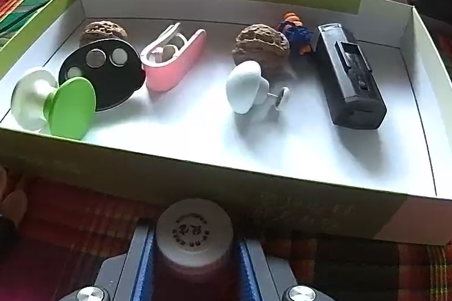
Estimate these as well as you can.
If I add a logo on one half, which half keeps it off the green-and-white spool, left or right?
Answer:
right
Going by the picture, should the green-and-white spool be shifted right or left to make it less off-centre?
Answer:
right
